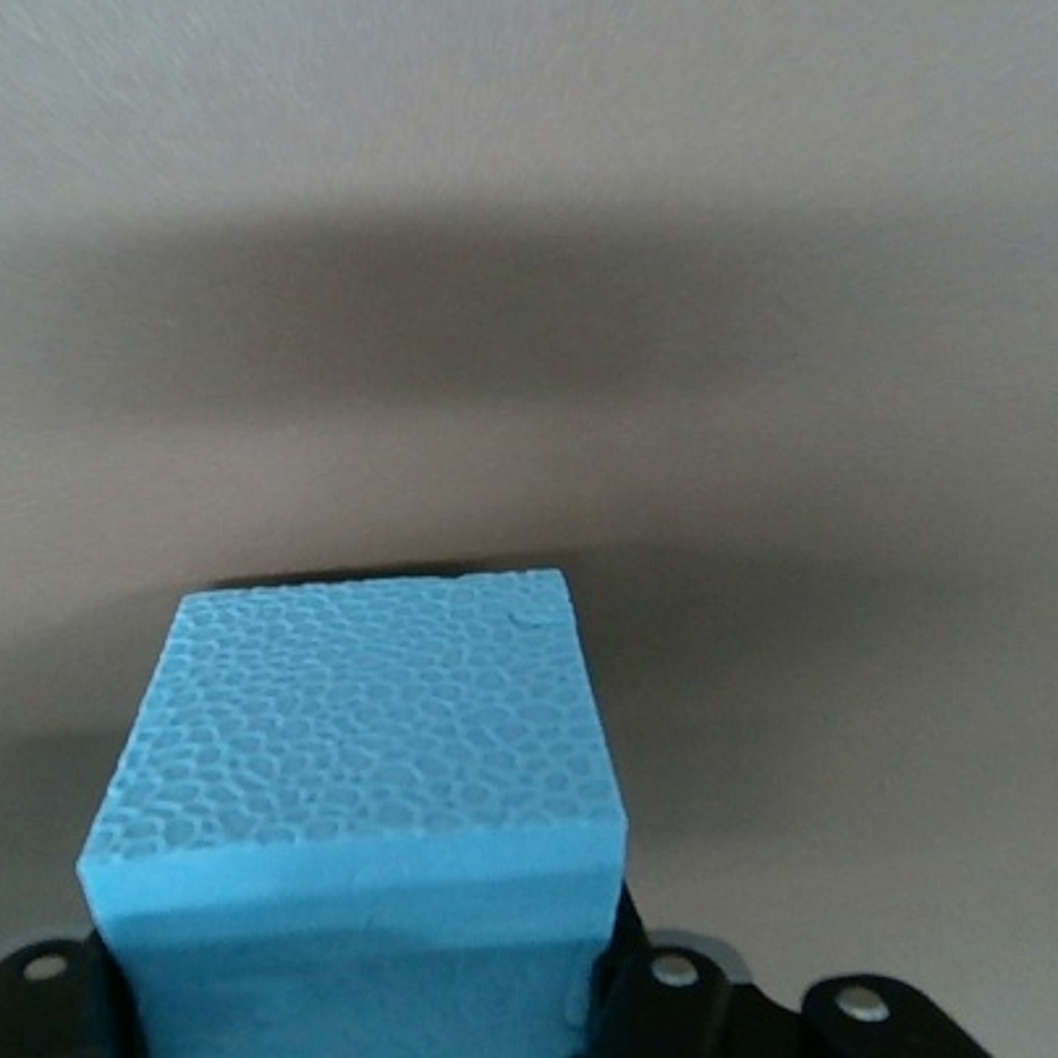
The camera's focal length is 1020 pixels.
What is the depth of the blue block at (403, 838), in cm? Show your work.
Physical span ≈ 6.1 cm
Edge pixels: (90, 838), (624, 838)
Apparent span = 624 - 90 = 534 px
Depth = focal length * physical span / apparent span = 1020 * 6.1 / 534 = 11.7 cm
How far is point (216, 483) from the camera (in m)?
0.171
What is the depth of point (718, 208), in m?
0.163
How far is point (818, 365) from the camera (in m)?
0.175
